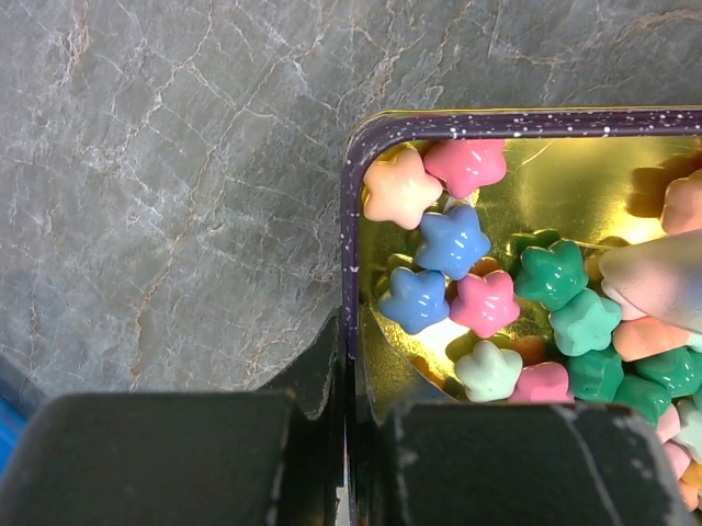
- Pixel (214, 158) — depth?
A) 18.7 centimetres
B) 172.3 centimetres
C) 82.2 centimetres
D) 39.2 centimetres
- A) 18.7 centimetres
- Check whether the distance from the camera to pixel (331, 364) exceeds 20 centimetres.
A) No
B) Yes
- A) No
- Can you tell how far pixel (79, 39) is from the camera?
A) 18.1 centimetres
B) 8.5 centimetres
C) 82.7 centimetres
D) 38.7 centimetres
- A) 18.1 centimetres
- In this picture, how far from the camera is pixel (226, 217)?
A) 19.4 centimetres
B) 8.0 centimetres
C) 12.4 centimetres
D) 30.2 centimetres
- A) 19.4 centimetres
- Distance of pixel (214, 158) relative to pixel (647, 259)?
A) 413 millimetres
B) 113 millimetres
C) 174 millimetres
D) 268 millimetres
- C) 174 millimetres
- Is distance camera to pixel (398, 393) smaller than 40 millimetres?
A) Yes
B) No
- B) No
